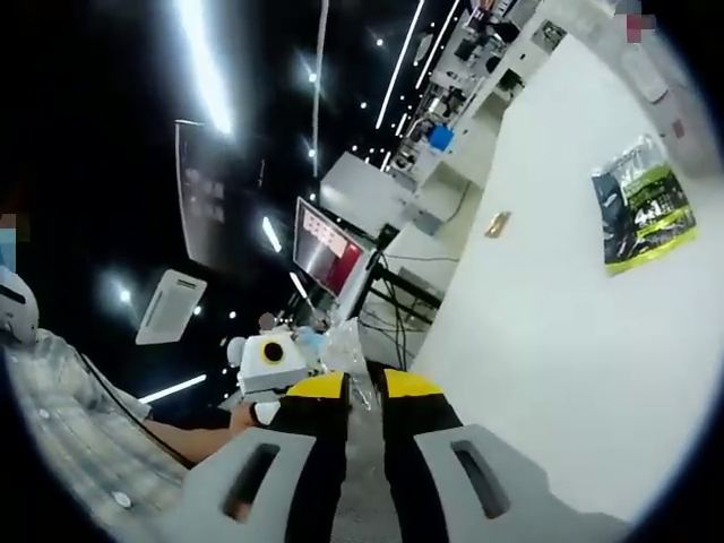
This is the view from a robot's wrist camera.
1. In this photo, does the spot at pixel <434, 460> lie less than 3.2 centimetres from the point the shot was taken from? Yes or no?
no
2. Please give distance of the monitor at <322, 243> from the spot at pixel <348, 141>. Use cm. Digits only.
507.8
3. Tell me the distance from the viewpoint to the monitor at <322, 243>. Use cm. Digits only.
67.5
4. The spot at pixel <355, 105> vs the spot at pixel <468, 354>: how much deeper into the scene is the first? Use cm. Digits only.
374.9
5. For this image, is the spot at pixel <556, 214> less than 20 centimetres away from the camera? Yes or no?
no
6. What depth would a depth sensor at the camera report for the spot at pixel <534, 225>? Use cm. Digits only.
30.0
